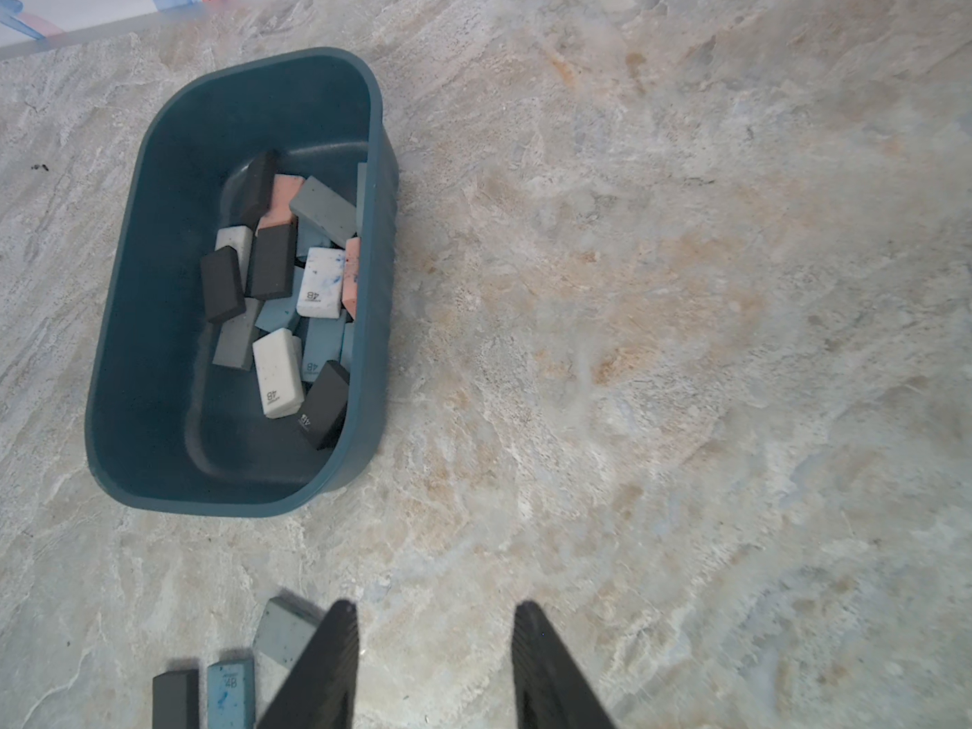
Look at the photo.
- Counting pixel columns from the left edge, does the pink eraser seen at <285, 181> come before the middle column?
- yes
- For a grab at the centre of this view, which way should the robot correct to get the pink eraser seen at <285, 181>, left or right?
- left
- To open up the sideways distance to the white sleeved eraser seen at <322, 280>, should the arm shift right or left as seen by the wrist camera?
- right
